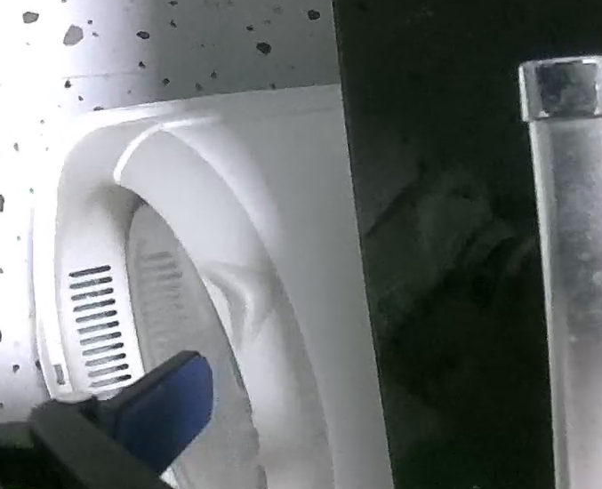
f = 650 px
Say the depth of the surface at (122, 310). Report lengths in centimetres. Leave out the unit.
45.3
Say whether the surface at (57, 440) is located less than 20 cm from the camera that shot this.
yes
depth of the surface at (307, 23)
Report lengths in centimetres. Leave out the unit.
69.4
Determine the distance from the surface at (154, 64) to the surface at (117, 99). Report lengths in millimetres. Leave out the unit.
50
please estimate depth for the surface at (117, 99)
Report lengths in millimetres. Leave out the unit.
587
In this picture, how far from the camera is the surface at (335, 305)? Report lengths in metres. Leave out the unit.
0.329
